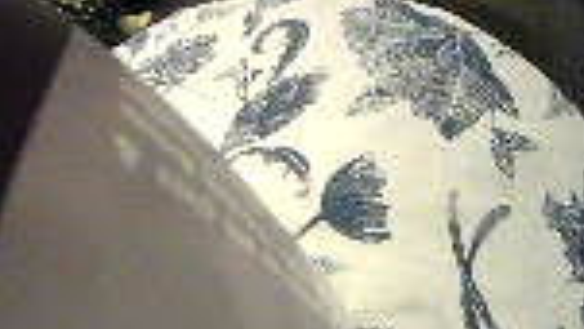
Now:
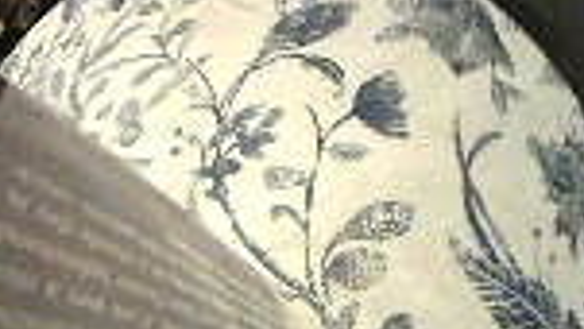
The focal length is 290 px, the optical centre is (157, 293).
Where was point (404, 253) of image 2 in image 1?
out of view
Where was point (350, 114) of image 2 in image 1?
[317, 218]
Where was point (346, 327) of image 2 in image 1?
out of view
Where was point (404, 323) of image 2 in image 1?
out of view
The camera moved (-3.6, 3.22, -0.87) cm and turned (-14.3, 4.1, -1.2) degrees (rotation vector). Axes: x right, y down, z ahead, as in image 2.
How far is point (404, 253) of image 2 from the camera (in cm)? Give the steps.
Match in image 1: out of view, so can't triangulate
Depth by eye ≈ 10.1 cm
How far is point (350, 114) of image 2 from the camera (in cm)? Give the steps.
Match in image 1: (317, 218)
Lens distortion: too large to triangulate
Depth by eye ≈ 11.3 cm
